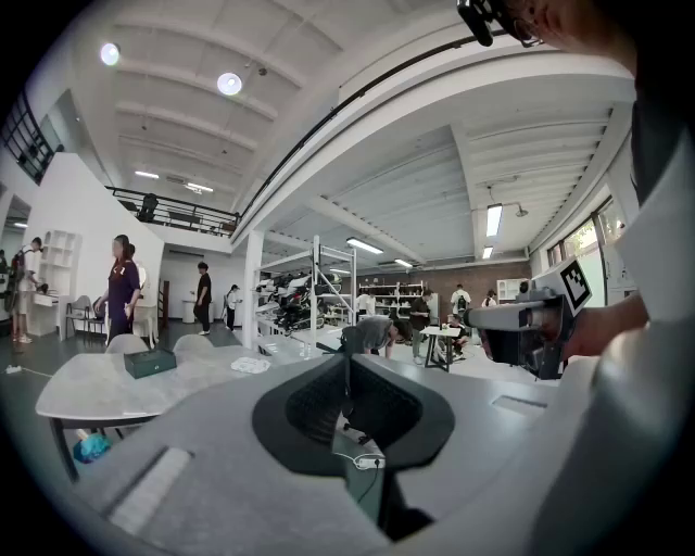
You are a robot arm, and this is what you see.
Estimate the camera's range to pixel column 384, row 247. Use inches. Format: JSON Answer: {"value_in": 175.2}
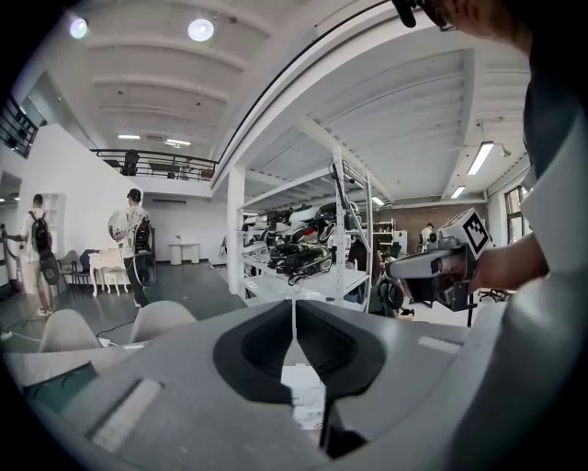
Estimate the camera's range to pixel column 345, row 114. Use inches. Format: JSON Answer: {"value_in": 56.0}
